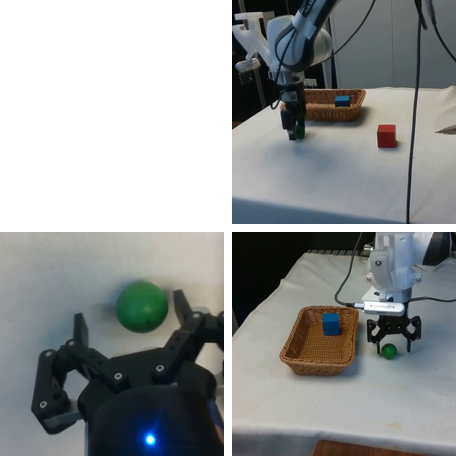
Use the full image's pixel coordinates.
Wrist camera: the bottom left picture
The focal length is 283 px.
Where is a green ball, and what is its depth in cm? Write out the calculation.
Position in the image: (141, 307)
Endpoints: (127, 328), (156, 285)
Size in the image = sqrt((156 - 127)**2 + (328 - 285)**2) = 52 px
Actual size ~ 4.2 cm
Distance from the camera = focal length * actual size / size in the image = 283 * 4.2 / 52 = 22.9 cm
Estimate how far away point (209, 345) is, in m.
0.295
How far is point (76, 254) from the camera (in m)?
0.237
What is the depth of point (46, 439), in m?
0.425
